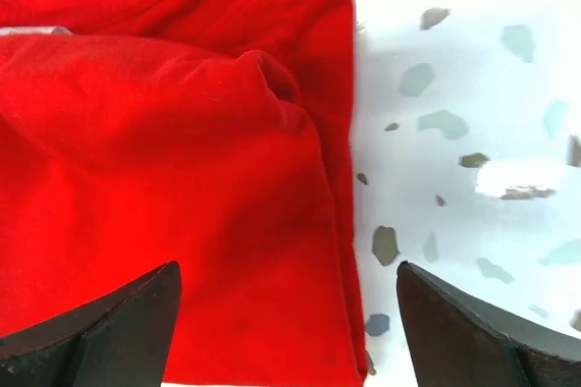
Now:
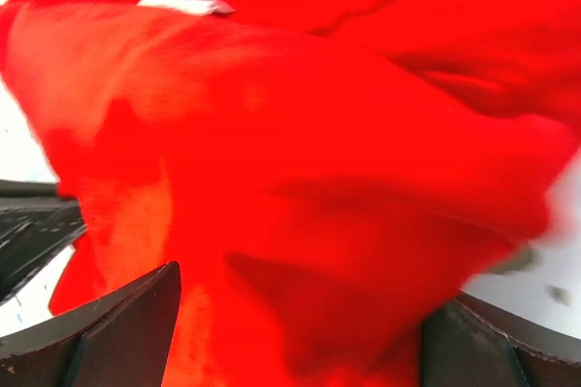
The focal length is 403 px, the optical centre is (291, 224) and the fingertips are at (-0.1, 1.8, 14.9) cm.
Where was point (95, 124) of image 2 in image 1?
out of view
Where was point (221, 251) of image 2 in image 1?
[128, 217]
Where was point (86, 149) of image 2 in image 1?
out of view
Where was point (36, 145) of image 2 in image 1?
out of view
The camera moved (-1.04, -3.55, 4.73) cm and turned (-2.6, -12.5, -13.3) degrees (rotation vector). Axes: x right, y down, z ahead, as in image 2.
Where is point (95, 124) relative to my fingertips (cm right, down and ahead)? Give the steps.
In image 1: out of view, so can't triangulate
Depth by eye ≈ 14.6 cm
Right of the camera = (x - centre x) * depth / focal length = (95 - 291) * 14.6 / 403 = -7.1 cm
Down from the camera = (y - centre y) * depth / focal length = (124 - 224) * 14.6 / 403 = -3.6 cm
From the fingertips = (right, down, depth) - fingertips = (-7.1, -3.6, 14.6) - (-0.1, 1.8, 14.9) = (-7.0, -5.4, -0.3) cm
If I closed now, would that point be between the fingertips? no
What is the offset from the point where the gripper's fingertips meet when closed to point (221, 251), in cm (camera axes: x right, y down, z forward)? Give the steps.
In image 1: (128, 217)
Lens distortion: small
Corrected for the turn = (128, 217) rotated by (2.6, 12.5, 13.3) degrees = (230, 174)
Shift in y = 174 - 251 = -77 px
Pixels from centre = 174 - 224 = -50 px
Depth = (focal length * move down - pixels from centre * move ahead) / shift = (403 * (-3.55) - (-50) * 4.73) / (-77) = (-1430.65 - (-236.5)) / (-77) = -1194.15 / (-77) = 15.5 cm
Right of the camera = (x - centre x) * depth / focal length = (221 - 291) * 15.5 / 403 = -2.7 cm
Down from the camera = (y - centre y) * depth / focal length = (251 - 224) * 15.5 / 403 = 1.0 cm
From the fingertips = (right, down, depth) - fingertips = (-2.7, 1.0, 15.5) - (-0.1, 1.8, 14.9) = (-2.6, -0.8, 0.6) cm
If I closed now, would that point be between the fingertips? maybe
